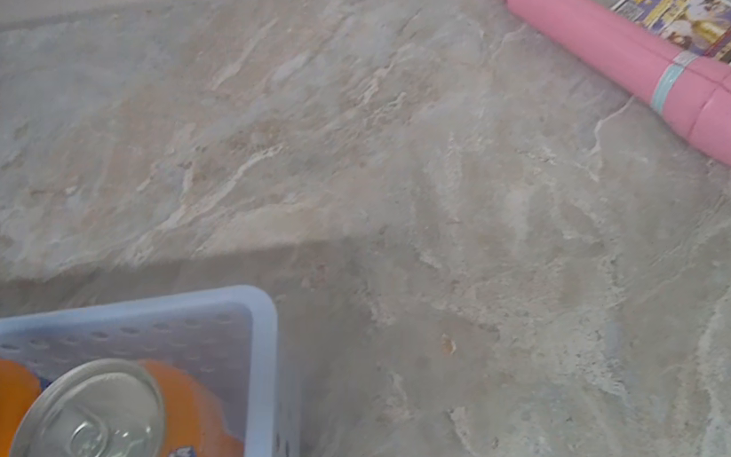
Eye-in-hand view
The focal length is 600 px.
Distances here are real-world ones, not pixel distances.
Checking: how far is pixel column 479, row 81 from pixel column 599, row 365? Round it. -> approx. 0.20 m
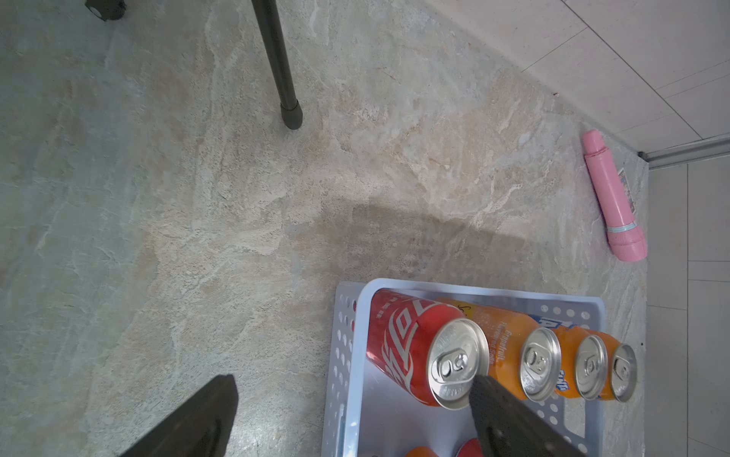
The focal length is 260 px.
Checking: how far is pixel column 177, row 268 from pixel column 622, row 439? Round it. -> approx. 0.79 m
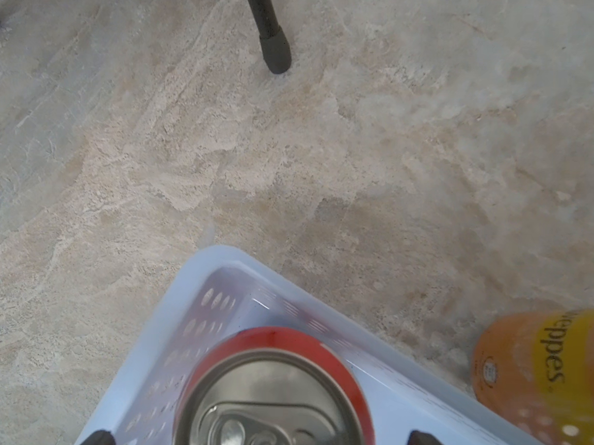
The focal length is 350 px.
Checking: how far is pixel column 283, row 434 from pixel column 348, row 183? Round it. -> approx. 0.17 m
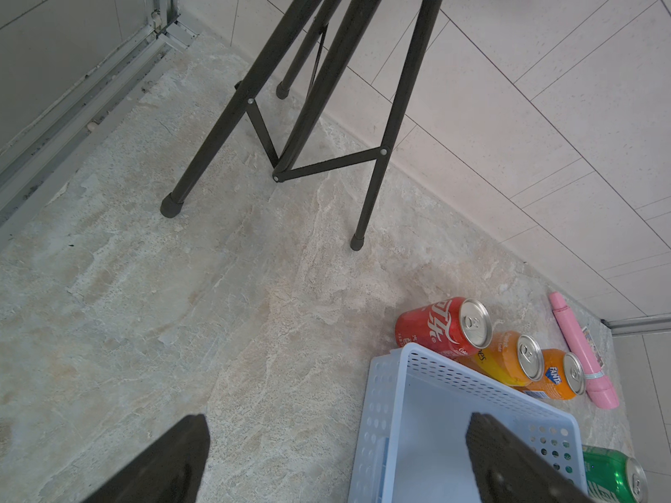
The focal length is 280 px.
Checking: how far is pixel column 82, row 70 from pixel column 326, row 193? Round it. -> approx. 0.32 m
